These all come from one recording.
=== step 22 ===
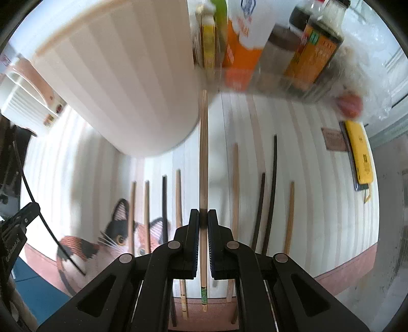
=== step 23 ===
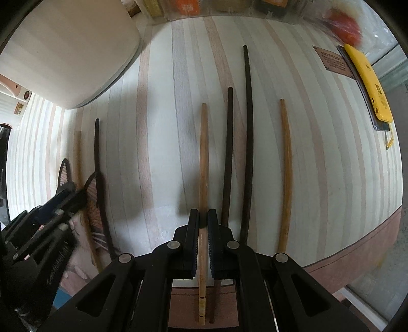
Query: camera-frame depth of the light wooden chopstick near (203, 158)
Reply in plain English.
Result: Looking through the camera, the light wooden chopstick near (203, 158) is about 13.9 cm away.
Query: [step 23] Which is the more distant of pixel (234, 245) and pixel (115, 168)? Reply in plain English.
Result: As for pixel (234, 245) and pixel (115, 168), the farther away is pixel (115, 168).
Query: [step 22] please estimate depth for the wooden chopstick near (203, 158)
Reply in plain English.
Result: The wooden chopstick near (203, 158) appears at a camera distance of 13.2 cm.
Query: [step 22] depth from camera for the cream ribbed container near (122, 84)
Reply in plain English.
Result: The depth of the cream ribbed container near (122, 84) is 10.3 cm.
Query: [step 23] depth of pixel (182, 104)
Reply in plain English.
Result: The distance from the camera to pixel (182, 104) comes out to 14.6 cm.
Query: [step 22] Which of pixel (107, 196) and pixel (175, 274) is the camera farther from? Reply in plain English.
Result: Comparing pixel (107, 196) with pixel (175, 274), the object at greater depth is pixel (107, 196).
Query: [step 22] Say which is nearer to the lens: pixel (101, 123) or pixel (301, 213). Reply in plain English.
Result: The nearer to the camera, of pixel (101, 123) and pixel (301, 213), is pixel (101, 123).
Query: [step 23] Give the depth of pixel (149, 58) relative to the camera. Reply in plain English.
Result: Pixel (149, 58) is at a depth of 15.0 cm.
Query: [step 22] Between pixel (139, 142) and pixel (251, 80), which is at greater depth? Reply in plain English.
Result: Of pixel (139, 142) and pixel (251, 80), the one sitting further away is pixel (251, 80).
